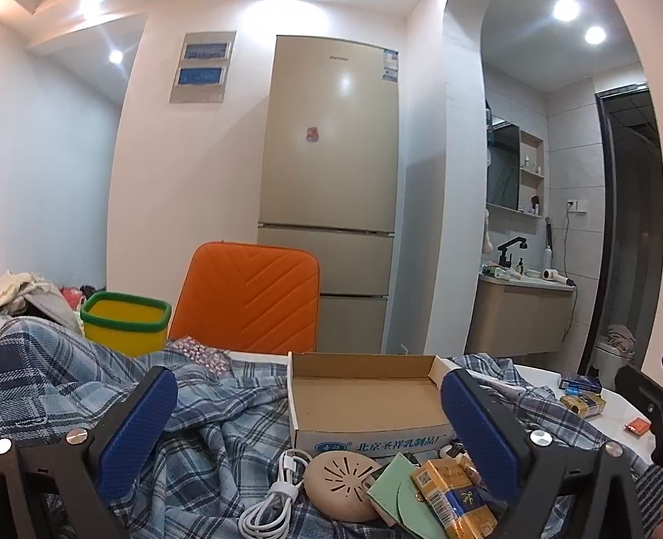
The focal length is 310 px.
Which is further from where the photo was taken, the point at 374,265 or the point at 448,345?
the point at 448,345

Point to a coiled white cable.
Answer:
(270, 507)

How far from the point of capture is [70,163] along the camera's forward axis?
2.14m

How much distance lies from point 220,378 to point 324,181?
0.86m

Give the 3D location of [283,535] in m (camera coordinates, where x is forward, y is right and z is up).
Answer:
(0.169, -0.031, -0.198)

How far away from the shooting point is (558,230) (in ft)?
5.85

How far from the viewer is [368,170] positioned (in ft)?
3.74

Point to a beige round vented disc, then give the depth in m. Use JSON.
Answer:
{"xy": [342, 487], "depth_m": 0.218}

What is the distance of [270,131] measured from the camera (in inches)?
41.58

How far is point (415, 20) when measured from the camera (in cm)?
141.0

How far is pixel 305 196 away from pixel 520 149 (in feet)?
5.22

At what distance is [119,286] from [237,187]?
35.15 inches

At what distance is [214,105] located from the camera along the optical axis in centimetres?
145.4

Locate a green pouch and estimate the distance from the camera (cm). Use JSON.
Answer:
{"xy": [403, 494], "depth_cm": 18.9}

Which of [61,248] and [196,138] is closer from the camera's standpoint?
[196,138]

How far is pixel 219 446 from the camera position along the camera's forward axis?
240 mm

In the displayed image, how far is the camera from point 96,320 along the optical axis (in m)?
0.33

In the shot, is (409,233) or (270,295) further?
(409,233)

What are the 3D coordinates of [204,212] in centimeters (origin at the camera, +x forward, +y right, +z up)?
(152.9, -66.2, 30.5)

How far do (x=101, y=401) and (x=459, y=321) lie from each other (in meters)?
1.45

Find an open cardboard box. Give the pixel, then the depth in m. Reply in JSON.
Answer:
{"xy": [367, 400], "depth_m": 0.400}

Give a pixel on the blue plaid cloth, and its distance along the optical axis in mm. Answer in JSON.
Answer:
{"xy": [69, 387], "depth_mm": 129}
